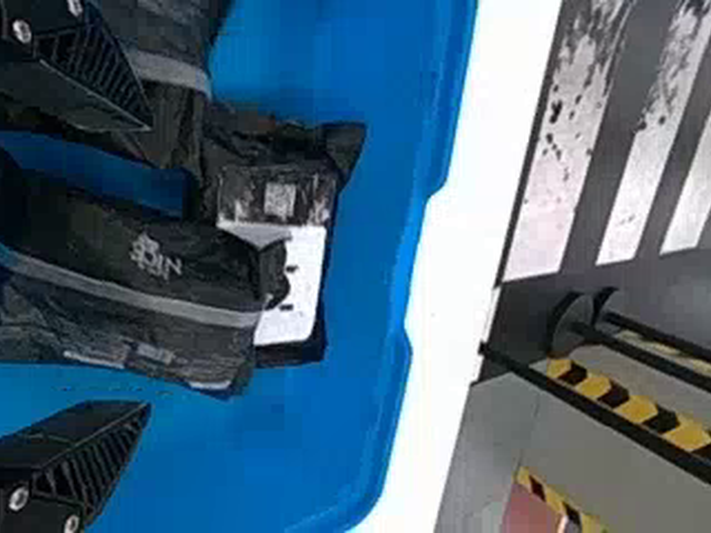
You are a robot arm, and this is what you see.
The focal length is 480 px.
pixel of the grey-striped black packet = (114,283)
